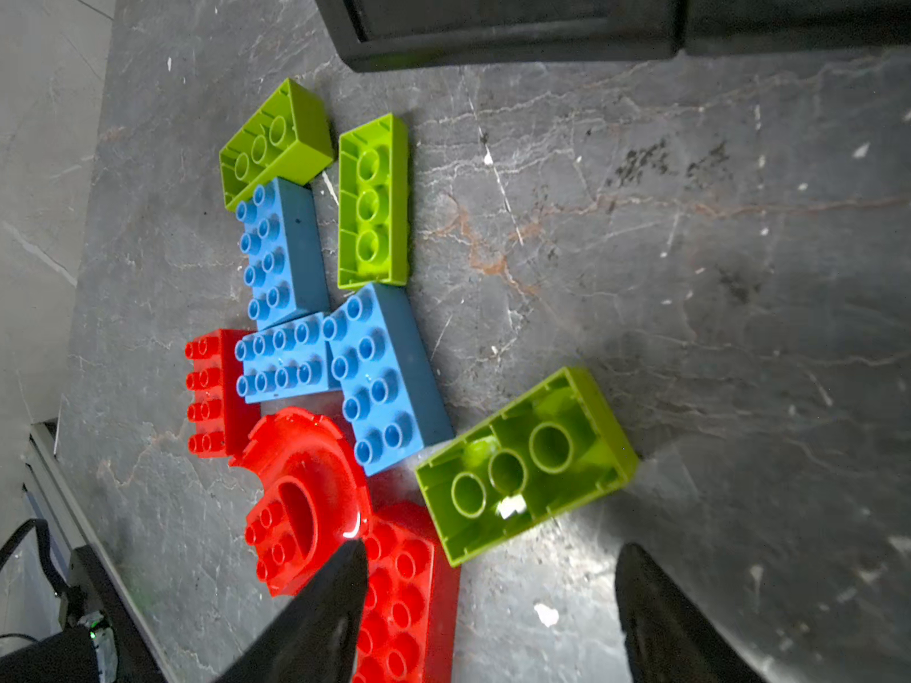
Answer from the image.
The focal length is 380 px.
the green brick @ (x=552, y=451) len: 7 cm.
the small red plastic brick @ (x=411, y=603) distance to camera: 13 cm.
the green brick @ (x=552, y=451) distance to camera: 11 cm.
